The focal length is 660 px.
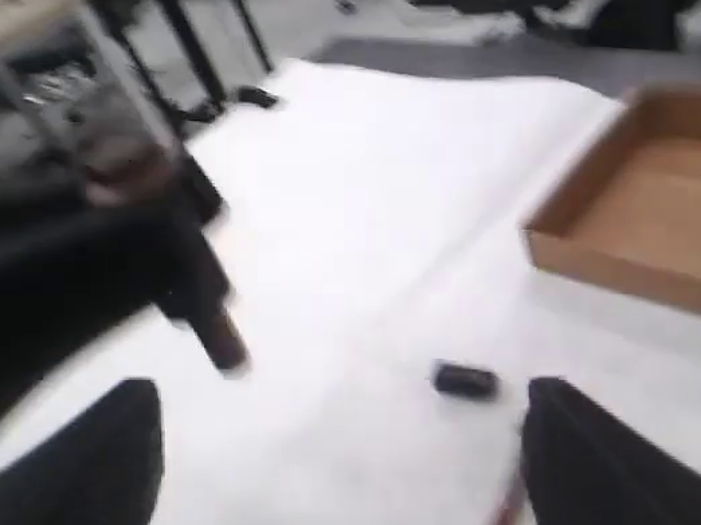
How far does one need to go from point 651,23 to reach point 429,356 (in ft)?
4.093

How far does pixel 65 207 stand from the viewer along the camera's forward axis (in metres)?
0.161

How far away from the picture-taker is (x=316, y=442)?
0.393 m

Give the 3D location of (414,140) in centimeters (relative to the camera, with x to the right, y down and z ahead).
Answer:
(5.7, -11.0, 58.9)

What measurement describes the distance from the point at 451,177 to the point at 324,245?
0.381ft

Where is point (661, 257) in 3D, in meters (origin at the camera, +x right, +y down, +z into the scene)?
(0.187, -0.003, 0.401)

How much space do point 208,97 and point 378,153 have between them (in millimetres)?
1863

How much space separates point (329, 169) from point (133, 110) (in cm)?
155.8

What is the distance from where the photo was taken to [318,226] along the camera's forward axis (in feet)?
1.794

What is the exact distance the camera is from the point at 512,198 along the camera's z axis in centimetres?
48.7

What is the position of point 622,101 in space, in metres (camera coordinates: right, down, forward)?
(0.216, -0.128, 0.526)

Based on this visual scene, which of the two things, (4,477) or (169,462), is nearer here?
(4,477)

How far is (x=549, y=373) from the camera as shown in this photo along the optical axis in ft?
1.223

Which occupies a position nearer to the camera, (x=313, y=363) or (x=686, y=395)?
(x=686, y=395)

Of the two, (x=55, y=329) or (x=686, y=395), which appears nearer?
(x=55, y=329)

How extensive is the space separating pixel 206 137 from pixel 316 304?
34.3 centimetres

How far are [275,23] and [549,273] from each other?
2.848 m

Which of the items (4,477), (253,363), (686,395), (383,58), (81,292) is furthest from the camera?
(383,58)

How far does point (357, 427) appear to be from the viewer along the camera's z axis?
391 millimetres

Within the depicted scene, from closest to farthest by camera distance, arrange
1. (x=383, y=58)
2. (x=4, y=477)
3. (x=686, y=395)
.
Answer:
(x=4, y=477) → (x=686, y=395) → (x=383, y=58)

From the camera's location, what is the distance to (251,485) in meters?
0.388

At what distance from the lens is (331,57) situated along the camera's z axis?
784 mm

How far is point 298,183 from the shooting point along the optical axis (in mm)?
605
